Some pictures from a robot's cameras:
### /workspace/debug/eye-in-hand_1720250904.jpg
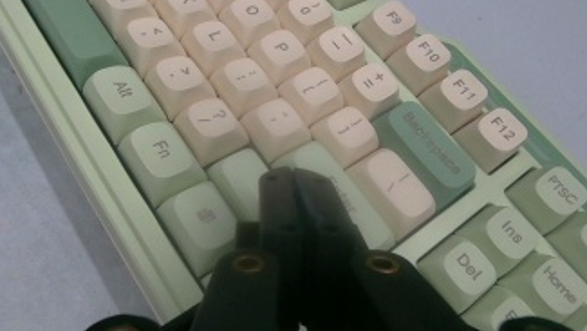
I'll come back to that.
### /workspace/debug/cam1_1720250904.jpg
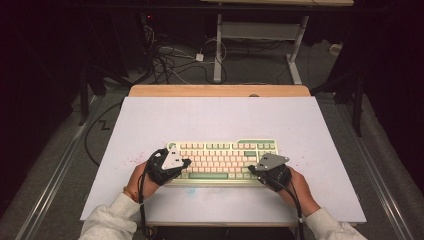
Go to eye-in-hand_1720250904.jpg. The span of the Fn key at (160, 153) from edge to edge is 17 mm.
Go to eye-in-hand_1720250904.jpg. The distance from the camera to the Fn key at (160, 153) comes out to 110 mm.
